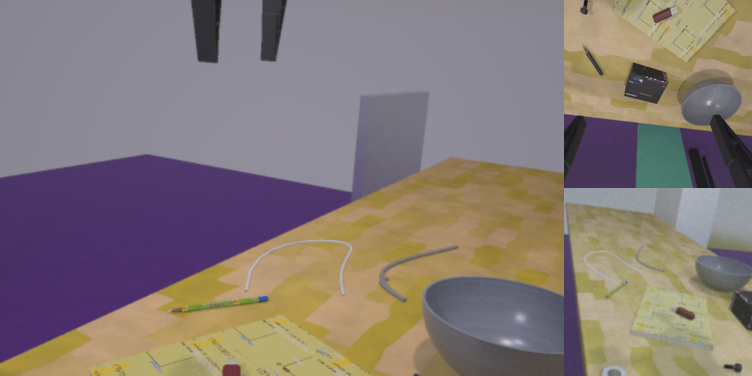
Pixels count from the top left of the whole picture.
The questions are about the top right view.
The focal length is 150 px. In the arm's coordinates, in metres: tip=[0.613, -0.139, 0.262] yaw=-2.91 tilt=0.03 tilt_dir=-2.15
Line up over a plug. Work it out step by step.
Plug: at (664, 14)
Spot straight below the gripper: (644, 21)
Offset right in the picture ≈ 0.044 m
Offset up in the picture ≈ 0.017 m
Picture right, in the arm's axes = (cos(yaw), sin(yaw)) = (cos(-2.91), sin(-2.91)) = (-0.973, -0.230)
Picture up, in the arm's axes = (-sin(yaw), cos(yaw)) = (0.230, -0.973)
Move = offset right · picture right + offset up · picture up = 0.044 · (-0.973, -0.230) + 0.017 · (0.230, -0.973) = (-0.039, -0.027) m
Target = tip + move = (0.613, -0.139) + (-0.039, -0.027) = (0.574, -0.166) m
Length of the move = √((-0.039)² + (-0.027)²) = 0.047 m
Lined up to begin with (within 0.02 m)? 0.047 ≥ 0.02, so no
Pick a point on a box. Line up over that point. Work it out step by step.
Box: at (646, 83)
Spot straight below the gripper: (644, 21)
Offset right in the picture ≈ 0.000 m
Offset up in the picture ≈ -0.146 m
Picture right, in the arm's axes = (cos(yaw), sin(yaw)) = (cos(-2.91), sin(-2.91)) = (-0.973, -0.230)
Picture up, in the arm's axes = (-sin(yaw), cos(yaw)) = (0.230, -0.973)
Move = offset right · picture right + offset up · picture up = 0.000 · (-0.973, -0.230) + (-0.146) · (0.230, -0.973) = (-0.034, 0.142) m
Target = tip + move = (0.613, -0.139) + (-0.034, 0.142) = (0.579, 0.003) m
Length of the move = √((-0.034)² + 0.142²) = 0.146 m
Lined up to begin with (within 0.02 m)? 0.146 ≥ 0.02, so no
